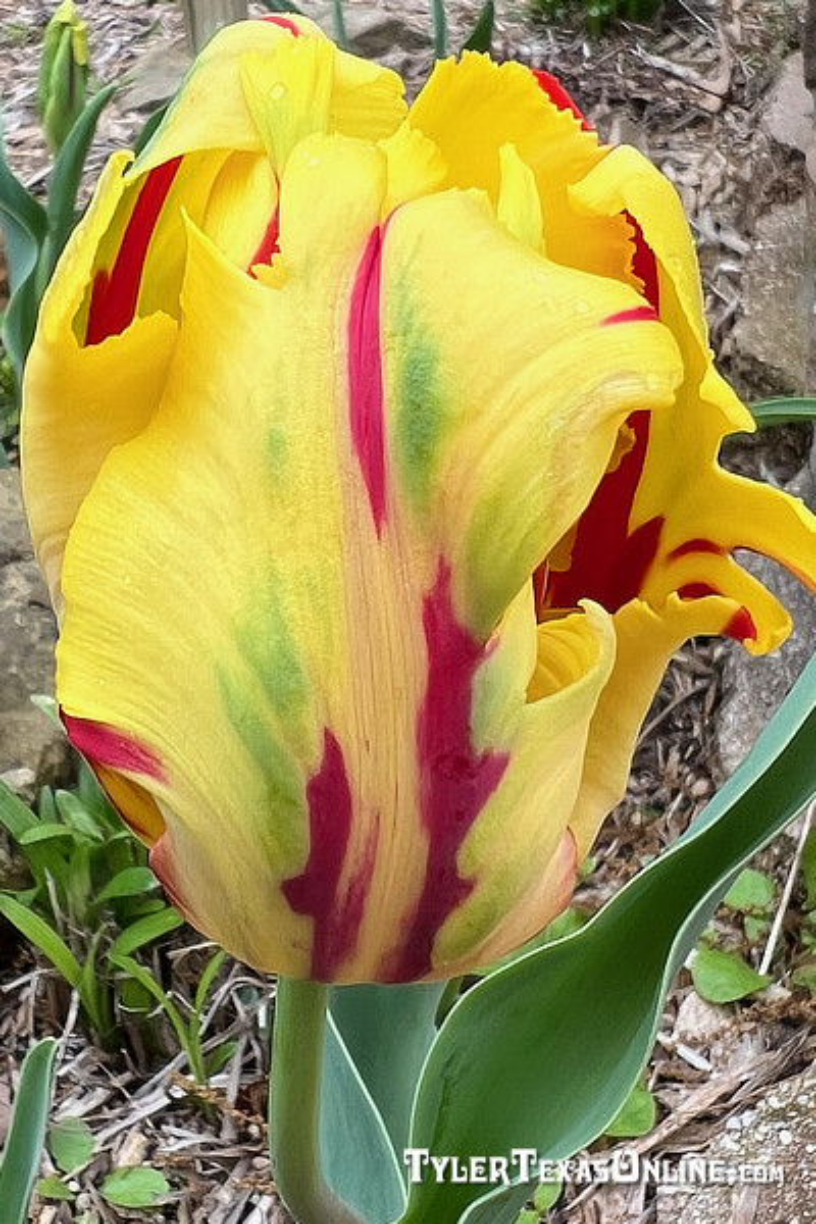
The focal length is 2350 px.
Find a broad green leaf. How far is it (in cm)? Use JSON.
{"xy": [382, 1047], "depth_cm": 23.5}
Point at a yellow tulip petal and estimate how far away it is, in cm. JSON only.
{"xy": [235, 113], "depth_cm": 16.9}
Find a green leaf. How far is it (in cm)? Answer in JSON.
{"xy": [68, 182], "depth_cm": 40.1}
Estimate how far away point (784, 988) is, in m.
0.382
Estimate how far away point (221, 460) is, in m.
0.161
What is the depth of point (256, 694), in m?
0.164
